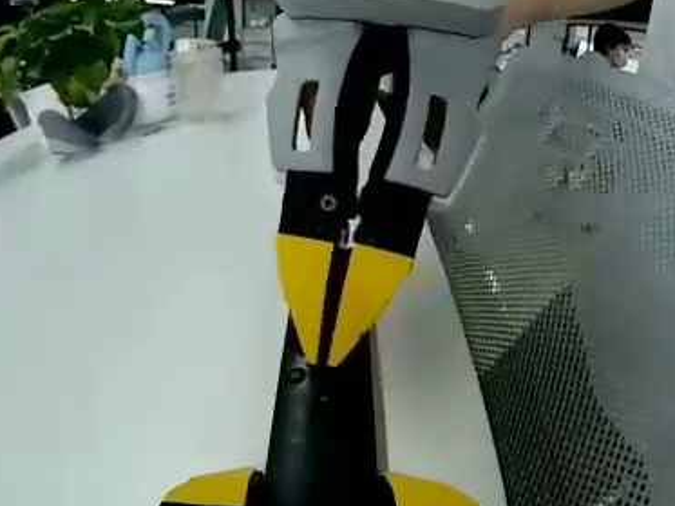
The white bench seen at (35, 360) lies at roughly 15.3 cm from the camera.
In this image, the depth of the spot at (581, 318) is roughly 18.0 cm.
The distance from the camera to the black remote control seen at (319, 450) is 11.1 cm.
Seen from the camera, the spot at (31, 76) lies at a depth of 40.8 cm.
Between the spot at (605, 358) and the potted plant seen at (62, 46), the one that lies farther from the camera is the potted plant seen at (62, 46).
The distance from the camera to the spot at (248, 299) is 20.6 cm.
Looking at the spot at (330, 125) and the spot at (131, 111), the camera sits closer to the spot at (330, 125).
